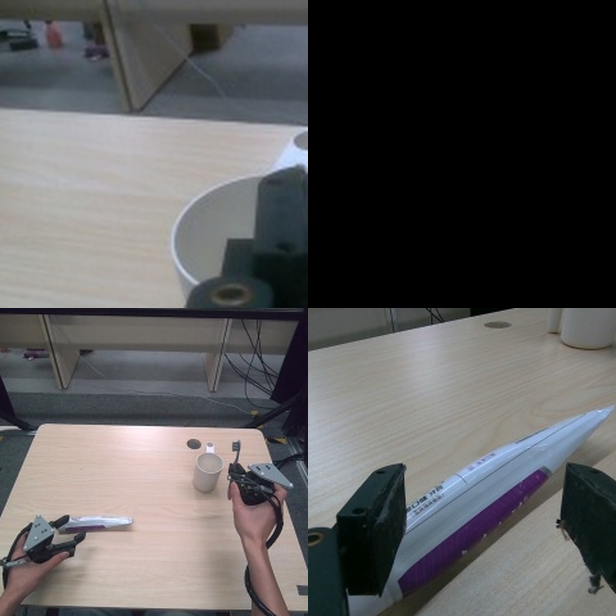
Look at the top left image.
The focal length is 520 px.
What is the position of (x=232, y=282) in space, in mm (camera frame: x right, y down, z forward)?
(11, 18, 72)

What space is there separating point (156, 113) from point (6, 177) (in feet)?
4.777

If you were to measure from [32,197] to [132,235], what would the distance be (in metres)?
0.102

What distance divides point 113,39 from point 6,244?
147.1 centimetres

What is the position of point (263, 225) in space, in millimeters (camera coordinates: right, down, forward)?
(18, 12, 82)

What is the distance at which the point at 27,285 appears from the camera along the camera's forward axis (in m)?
0.351

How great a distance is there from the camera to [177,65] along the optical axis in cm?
213.2

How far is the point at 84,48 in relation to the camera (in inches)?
97.61

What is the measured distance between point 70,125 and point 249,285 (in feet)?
1.532

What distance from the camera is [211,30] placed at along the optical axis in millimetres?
2251

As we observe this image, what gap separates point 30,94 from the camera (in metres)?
2.210

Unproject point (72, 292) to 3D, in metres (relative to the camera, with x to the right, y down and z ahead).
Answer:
(-0.048, 0.086, 0.337)

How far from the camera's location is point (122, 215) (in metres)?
0.391

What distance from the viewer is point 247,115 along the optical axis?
1.773m

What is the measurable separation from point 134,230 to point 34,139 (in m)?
0.180

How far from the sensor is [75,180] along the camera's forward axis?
0.445m

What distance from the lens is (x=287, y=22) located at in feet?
5.114

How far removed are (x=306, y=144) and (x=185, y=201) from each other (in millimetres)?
156
